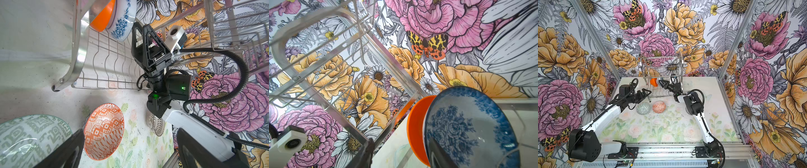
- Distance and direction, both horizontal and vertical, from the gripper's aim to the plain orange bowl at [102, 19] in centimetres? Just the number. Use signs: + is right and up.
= (-5.8, 10.7)
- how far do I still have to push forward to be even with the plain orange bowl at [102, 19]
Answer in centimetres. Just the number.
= 17.3
